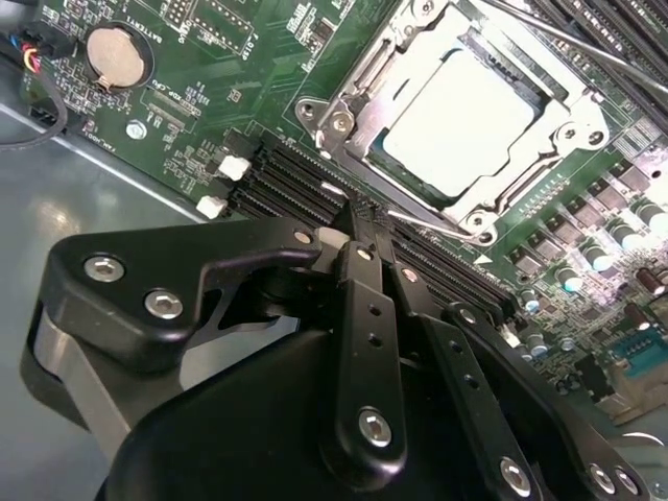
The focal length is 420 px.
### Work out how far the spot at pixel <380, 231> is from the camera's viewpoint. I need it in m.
About 0.143 metres.

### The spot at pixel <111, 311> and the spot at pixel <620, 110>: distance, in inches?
About 6.9 inches.

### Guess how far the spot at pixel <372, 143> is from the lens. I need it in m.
About 0.158 metres.

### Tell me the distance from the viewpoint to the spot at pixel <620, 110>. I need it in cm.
About 14.9 centimetres.

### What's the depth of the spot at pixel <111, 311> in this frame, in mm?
About 64 millimetres.

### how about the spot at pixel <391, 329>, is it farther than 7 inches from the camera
No.

